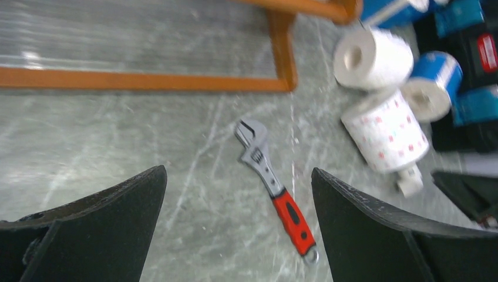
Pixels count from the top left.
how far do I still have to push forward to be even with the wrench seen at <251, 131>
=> 17.3 cm
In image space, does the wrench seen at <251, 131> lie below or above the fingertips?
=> above
